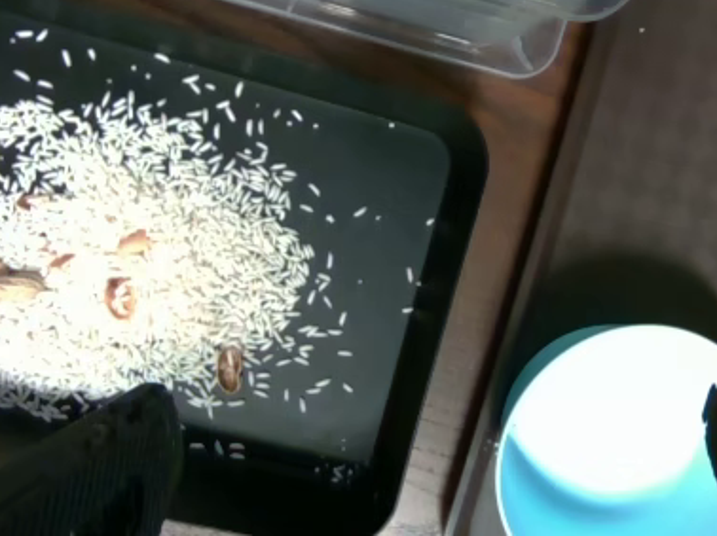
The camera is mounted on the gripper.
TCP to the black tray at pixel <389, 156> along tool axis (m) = 0.190
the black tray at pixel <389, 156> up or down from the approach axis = down
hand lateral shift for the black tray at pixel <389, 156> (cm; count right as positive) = -2.2
